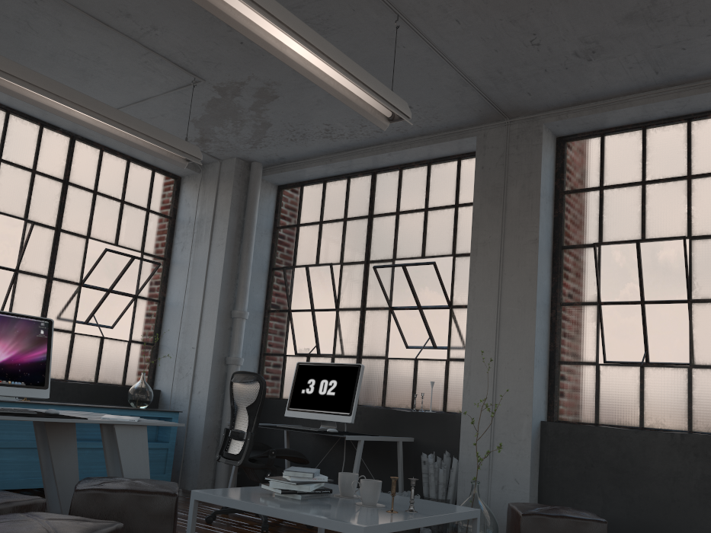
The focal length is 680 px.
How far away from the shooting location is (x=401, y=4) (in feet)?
13.4

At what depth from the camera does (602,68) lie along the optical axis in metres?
4.61

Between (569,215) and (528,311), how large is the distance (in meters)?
0.90

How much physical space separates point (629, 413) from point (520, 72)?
251 cm

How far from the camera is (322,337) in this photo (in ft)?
21.8

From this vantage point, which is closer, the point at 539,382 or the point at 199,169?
the point at 539,382

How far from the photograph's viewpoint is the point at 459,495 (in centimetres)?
501

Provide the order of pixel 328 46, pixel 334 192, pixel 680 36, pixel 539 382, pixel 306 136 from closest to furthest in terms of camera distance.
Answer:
pixel 328 46 < pixel 680 36 < pixel 539 382 < pixel 306 136 < pixel 334 192

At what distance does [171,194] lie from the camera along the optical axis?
23.6 ft

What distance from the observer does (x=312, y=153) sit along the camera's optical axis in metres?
6.55

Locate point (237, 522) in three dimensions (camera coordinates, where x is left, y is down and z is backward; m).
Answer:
(0.85, 1.85, -4.79)

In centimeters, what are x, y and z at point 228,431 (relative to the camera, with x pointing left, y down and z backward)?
(95, 124, -504)

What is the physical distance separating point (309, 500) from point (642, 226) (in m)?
3.30

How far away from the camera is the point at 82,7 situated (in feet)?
14.4

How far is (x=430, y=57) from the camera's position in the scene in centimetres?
464

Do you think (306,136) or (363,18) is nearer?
(363,18)

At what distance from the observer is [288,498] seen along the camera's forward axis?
10.1ft

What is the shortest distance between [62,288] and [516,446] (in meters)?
4.19

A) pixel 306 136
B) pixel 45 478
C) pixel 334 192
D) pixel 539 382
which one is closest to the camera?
pixel 45 478

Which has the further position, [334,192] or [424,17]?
[334,192]

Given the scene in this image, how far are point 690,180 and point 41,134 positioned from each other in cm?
535

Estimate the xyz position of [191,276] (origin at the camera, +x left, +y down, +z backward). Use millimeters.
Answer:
(1662, 98, -6839)

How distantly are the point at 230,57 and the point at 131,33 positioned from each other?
0.68m
